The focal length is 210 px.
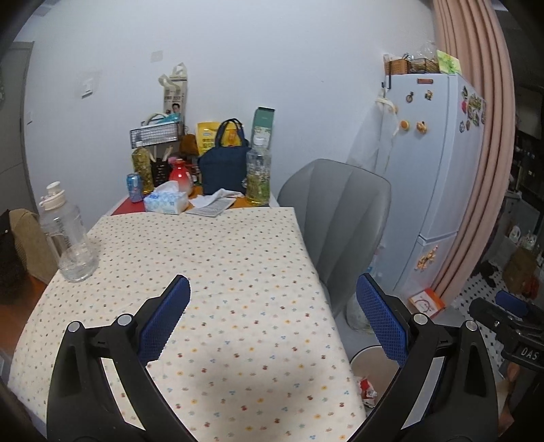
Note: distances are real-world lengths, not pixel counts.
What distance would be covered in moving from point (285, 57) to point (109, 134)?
3.476 ft

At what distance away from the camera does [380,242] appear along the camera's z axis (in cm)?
121.2

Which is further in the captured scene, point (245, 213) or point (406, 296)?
point (406, 296)

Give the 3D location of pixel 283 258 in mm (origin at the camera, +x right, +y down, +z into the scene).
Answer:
(28, 96, 486)

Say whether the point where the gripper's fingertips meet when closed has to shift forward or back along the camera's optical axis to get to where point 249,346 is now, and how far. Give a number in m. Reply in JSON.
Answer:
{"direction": "forward", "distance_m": 0.149}

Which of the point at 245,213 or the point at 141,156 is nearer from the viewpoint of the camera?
the point at 245,213

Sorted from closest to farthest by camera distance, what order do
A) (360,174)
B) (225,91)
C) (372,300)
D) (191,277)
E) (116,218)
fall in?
(372,300) → (191,277) → (116,218) → (360,174) → (225,91)

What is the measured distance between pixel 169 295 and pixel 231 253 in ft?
1.351

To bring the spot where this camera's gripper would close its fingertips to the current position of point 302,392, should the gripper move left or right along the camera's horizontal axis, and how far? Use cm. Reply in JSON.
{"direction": "right", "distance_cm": 4.3}

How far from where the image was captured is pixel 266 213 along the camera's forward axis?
0.685m

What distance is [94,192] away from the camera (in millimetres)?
960

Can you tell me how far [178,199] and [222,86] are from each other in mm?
657

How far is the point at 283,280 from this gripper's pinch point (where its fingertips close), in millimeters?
304

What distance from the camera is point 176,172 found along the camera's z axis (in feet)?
2.388

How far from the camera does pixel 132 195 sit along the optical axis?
0.700 metres

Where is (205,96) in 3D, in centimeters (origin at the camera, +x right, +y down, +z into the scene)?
(-33.6, -61.3, 89.4)

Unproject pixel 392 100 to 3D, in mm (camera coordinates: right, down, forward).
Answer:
(706, -689, 936)

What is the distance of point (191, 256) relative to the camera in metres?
0.465

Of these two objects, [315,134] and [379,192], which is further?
[315,134]

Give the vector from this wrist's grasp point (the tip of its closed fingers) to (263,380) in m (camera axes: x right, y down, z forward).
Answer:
(-0.011, 0.194, 0.097)

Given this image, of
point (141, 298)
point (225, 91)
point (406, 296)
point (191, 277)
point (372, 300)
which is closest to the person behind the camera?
point (372, 300)

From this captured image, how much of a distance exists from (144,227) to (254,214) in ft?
1.167

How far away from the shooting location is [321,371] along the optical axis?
24.1 cm

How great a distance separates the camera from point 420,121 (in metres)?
0.788

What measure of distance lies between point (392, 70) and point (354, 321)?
1.510m

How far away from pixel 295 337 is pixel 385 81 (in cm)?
139.3

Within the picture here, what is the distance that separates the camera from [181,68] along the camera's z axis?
772mm
